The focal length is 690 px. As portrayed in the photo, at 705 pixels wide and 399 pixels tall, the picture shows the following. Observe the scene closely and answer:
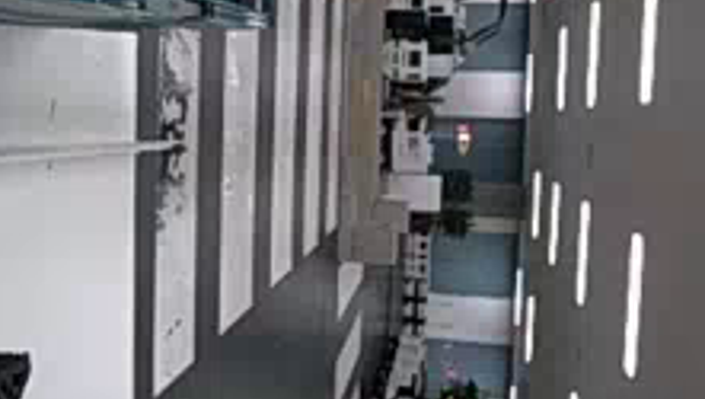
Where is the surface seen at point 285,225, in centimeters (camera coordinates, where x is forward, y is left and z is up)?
(450.2, 44.4, -16.2)

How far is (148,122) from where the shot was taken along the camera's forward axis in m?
2.34

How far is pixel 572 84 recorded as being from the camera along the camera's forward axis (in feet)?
31.80

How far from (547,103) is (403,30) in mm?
3983

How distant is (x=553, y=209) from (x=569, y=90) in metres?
1.99

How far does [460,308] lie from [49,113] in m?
15.00

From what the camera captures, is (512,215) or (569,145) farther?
(512,215)

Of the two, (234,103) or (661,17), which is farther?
(661,17)

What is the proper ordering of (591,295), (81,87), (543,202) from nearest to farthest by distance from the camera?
(81,87)
(591,295)
(543,202)

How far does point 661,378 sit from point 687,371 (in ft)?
1.75

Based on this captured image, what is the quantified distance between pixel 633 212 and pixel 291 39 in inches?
151.21

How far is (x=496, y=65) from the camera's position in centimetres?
1426.8

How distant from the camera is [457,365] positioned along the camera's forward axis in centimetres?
1508.3

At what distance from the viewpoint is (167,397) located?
8.814 ft

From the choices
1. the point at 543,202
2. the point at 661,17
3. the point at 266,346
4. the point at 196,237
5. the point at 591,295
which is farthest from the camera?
the point at 543,202

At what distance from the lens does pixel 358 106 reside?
23.399 ft

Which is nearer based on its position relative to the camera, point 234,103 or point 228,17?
point 228,17

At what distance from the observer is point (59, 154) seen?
1.590 ft

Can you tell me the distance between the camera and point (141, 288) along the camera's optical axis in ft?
7.84

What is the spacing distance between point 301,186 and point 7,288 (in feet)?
14.57

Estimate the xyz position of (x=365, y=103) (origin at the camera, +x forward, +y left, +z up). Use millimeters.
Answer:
(7215, -118, 1004)

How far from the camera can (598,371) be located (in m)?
7.66

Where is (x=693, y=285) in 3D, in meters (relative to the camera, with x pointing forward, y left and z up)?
(4.938, -2.288, -0.573)
